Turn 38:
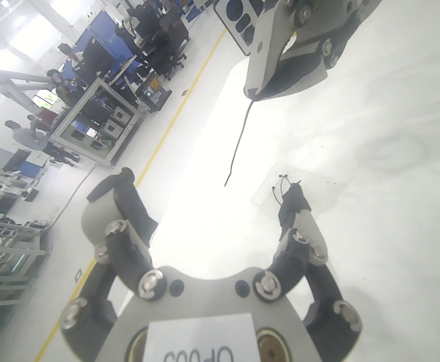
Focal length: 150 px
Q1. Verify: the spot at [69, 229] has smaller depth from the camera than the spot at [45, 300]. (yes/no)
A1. No

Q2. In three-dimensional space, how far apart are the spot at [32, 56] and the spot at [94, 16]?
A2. 1.76 metres

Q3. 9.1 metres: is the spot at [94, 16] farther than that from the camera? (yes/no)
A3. No

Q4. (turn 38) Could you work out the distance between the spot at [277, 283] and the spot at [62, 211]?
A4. 4.64 metres

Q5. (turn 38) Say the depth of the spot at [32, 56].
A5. 3.62 metres

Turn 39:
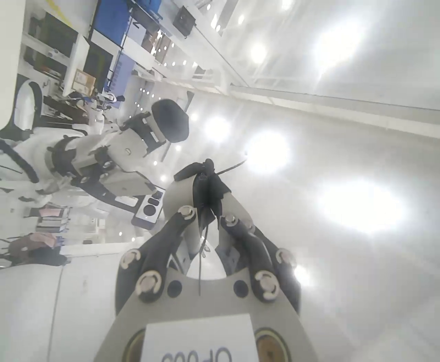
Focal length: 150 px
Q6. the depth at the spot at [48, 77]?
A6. 2.57 metres

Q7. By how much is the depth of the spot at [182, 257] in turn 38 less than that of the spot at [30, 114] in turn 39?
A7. 1.32 metres

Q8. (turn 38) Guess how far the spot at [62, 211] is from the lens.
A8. 3.32 metres

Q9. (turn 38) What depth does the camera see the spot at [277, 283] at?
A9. 0.06 metres

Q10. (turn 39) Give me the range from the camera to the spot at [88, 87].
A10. 1.77 metres

